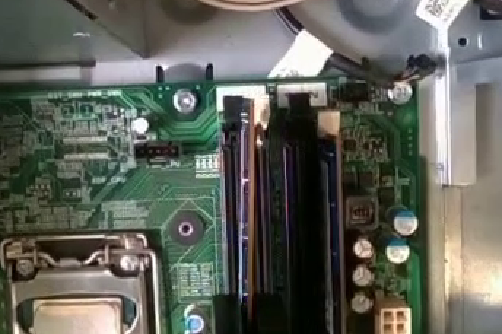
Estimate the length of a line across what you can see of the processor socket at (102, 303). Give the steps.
Actual size ≈ 5.0 cm
Edge pixels: (13, 314), (159, 297)
Apparent size = √((159 − 13)² + (314 − 297)²) = 147 px
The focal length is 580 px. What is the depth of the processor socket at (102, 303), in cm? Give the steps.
Depth = focal length × actual size ÷ apparent size = 580 × 5.0 ÷ 147 = 19.7 cm
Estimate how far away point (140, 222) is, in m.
0.20
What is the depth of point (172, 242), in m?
0.20
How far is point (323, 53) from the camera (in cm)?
19.5
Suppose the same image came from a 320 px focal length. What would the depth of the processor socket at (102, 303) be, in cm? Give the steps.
Depth = focal length × actual size ÷ apparent size = 320 × 5.0 ÷ 147 = 10.9 cm
